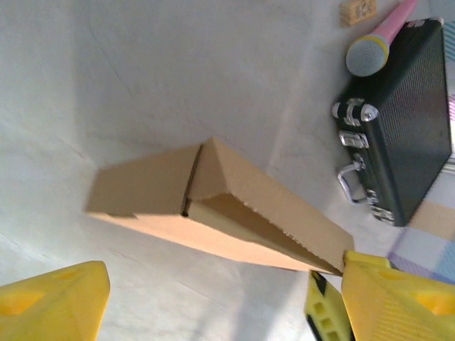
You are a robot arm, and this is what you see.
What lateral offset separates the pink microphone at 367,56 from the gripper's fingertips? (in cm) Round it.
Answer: 19 centimetres to the right
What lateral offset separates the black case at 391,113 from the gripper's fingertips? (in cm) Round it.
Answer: 23 centimetres to the right
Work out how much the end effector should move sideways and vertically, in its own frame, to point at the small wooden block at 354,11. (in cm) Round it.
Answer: 17 centimetres to the right / 10 centimetres up
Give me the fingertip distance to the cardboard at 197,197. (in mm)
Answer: 47 millimetres
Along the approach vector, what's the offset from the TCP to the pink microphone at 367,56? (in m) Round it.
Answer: 0.33 metres
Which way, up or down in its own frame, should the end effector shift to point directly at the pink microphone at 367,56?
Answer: up
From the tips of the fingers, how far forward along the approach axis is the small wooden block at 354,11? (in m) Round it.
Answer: 0.35 metres
